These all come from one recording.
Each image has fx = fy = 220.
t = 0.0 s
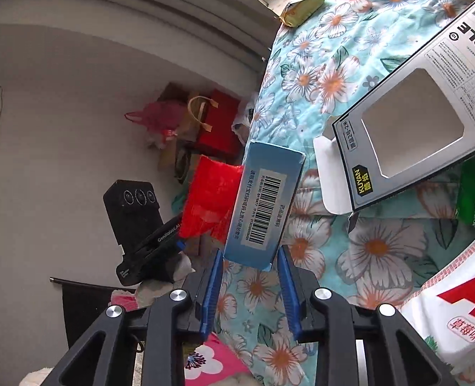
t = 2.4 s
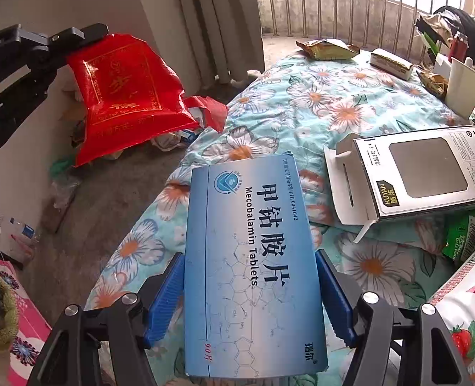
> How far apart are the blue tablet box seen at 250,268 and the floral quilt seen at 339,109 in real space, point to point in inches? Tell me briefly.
~8.0 inches
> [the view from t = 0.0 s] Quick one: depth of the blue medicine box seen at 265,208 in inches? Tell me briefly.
Maybe 4.4 inches.
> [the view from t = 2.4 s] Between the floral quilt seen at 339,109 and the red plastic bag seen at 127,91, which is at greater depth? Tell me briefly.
the floral quilt
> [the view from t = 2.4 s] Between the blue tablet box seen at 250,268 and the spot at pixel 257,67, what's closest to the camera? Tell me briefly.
Going with the blue tablet box seen at 250,268.
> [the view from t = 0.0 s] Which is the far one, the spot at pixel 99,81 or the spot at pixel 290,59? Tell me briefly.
Looks like the spot at pixel 99,81.
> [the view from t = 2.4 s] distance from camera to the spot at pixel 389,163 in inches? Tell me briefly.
Estimated at 5.5 inches.
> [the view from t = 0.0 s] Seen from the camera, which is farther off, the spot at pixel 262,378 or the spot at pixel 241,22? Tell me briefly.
The spot at pixel 241,22, I'd say.
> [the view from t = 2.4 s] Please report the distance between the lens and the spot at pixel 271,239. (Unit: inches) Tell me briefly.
Approximately 4.3 inches.
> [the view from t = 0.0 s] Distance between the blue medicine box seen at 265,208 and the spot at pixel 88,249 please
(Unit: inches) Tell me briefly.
Best guess: 57.3 inches.
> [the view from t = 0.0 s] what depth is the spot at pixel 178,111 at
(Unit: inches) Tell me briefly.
47.2 inches or so.
